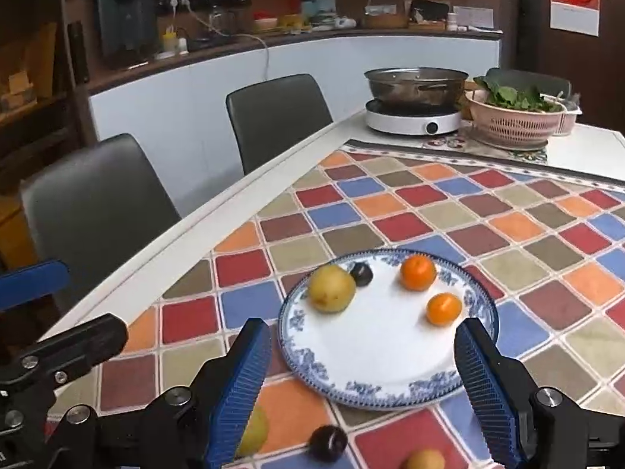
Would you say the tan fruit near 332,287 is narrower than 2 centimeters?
no

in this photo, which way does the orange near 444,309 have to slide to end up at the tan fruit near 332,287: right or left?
left

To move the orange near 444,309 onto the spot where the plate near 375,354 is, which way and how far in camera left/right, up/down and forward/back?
left: 6.7 centimeters, down: 3.9 centimeters, back: 1.5 centimeters

